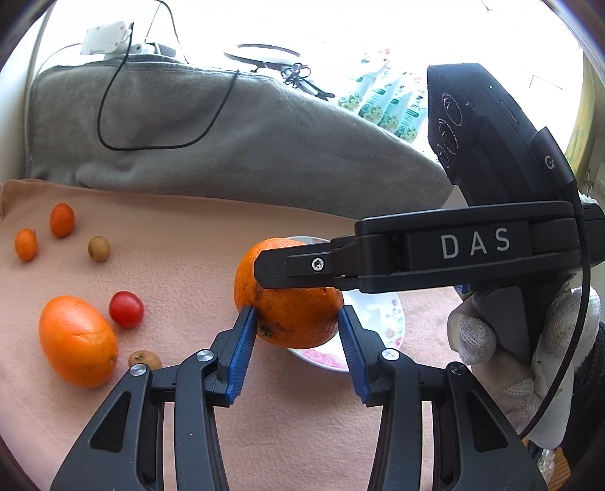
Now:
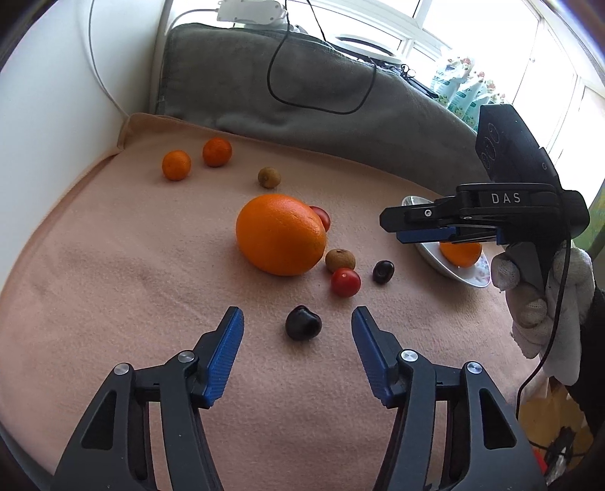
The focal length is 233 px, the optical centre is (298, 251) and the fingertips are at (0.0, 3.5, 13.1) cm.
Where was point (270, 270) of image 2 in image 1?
[71, 381]
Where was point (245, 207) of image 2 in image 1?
[42, 310]
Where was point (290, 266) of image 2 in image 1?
[80, 379]
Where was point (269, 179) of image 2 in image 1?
[94, 254]
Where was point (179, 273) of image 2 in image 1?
[19, 376]
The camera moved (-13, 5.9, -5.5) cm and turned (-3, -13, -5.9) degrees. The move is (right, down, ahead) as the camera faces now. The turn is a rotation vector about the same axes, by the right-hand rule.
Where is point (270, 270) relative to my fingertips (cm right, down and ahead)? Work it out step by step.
In image 1: (71, 381)
Lens distortion: too large to triangulate
Estimated depth ≈ 18.0 cm
Right of the camera = (x - centre x) · depth / focal length = (270 - 298) · 18.0 / 233 = -2.2 cm
Down from the camera = (y - centre y) · depth / focal length = (270 - 251) · 18.0 / 233 = 1.5 cm
From the fingertips = (right, down, depth) - fingertips = (-2.2, 1.5, 18.0) - (0.0, 3.5, 13.1) = (-2.2, -2.0, 4.9) cm
If I closed now, would that point be between the fingertips? no
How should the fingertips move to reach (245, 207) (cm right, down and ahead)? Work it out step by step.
In image 1: (42, 310)
Lens distortion: too large to triangulate
Estimated depth ≈ 18.2 cm
Right of the camera ≈ -4.3 cm
Down from the camera ≈ -3.5 cm
From the fingertips = (right, down, depth) - fingertips = (-4.3, -3.5, 18.2) - (0.0, 3.5, 13.1) = (-4.3, -7.0, 5.1) cm
If I closed now, would that point be between the fingertips? no
